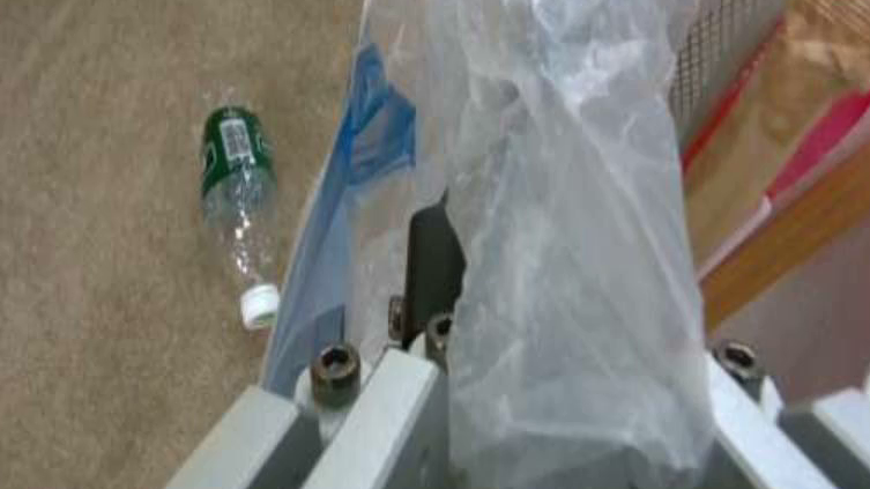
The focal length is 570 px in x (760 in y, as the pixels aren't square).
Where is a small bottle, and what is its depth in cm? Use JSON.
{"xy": [236, 190], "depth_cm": 44.9}
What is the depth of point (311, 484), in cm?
7.2
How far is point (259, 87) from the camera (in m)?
0.554
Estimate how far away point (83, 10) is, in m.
0.603
